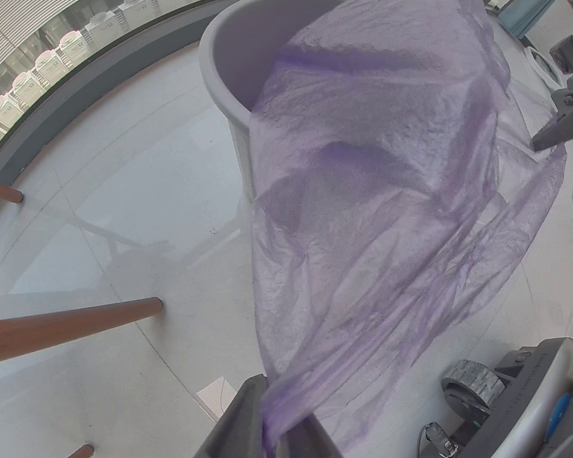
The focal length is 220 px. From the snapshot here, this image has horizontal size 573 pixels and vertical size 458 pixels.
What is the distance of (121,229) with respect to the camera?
1.016ft

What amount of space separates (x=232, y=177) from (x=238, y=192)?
2.9 cm

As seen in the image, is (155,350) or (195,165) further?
(195,165)

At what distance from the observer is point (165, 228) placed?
32.3 centimetres

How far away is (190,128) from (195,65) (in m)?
0.172

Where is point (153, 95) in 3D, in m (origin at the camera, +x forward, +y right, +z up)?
(0.371, -0.252, 0.276)

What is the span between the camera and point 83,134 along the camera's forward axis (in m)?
0.331

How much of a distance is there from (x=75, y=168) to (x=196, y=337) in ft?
1.284

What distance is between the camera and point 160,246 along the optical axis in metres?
0.315

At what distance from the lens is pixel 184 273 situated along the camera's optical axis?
0.313 m

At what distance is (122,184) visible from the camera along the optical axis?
1.068ft

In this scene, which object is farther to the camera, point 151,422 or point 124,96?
point 124,96

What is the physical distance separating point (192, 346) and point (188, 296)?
0.080 meters

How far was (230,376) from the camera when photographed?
0.293 metres

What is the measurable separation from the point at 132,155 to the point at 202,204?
16.9 centimetres

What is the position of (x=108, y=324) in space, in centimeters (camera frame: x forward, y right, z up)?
(17.0, -18.0, -9.2)

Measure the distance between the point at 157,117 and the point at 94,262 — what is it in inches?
11.25

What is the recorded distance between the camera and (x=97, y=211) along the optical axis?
1.010ft

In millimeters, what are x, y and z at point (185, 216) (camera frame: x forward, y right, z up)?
(332, -158, 22)

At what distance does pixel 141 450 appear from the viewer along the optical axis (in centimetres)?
22.7

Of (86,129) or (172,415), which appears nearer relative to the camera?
(172,415)
